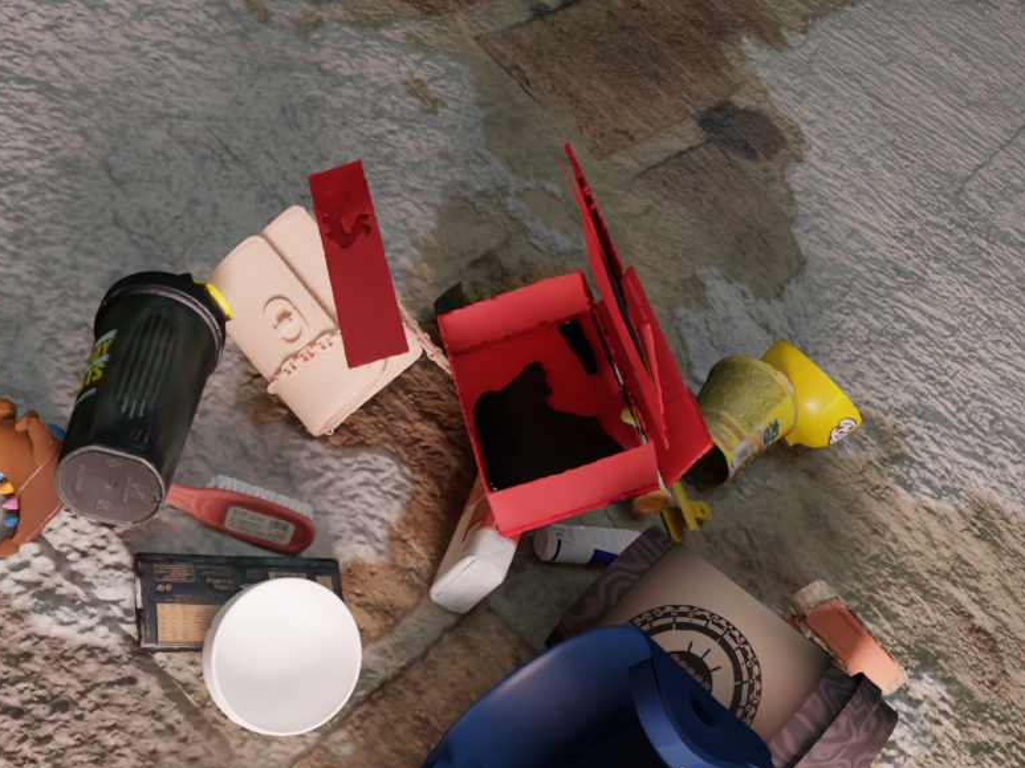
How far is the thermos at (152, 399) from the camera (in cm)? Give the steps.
Edge pixels: (180, 273), (96, 521)
Physical size across the view ≈ 18.5 cm
Size in pixels = √((180 − 96)² + (521 − 273)²) = 262 px
Focal length ≈ 1220 px
Distance = focal length × physical size ÷ size in pixels = 1220 × 18.5 ÷ 262 = 86.1 cm
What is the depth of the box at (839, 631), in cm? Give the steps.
Edge pixels: (796, 591), (896, 691)
Physical size across the view ≈ 11.9 cm
Size in pixels = √((896 − 796)² + (691 − 591)²) = 141 px
Distance = focal length × physical size ÷ size in pixels = 1220 × 11.9 ÷ 141 = 103.0 cm
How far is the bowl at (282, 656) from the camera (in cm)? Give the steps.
Edge pixels: (202, 656), (362, 656)
Physical size across the view ≈ 10.9 cm
Size in pixels = 362 − 202 = 160 px
Distance = focal length × physical size ÷ size in pixels = 1220 × 10.9 ÷ 160 = 83.1 cm
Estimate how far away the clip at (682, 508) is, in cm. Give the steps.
Edge pixels: (670, 486), (705, 522)
Physical size across the view ≈ 4.6 cm
Size in pixels = √((705 − 670)² + (522 − 486)²) = 50 px
Distance = focal length × physical size ÷ size in pixels = 1220 × 4.6 ÷ 50 = 112.2 cm
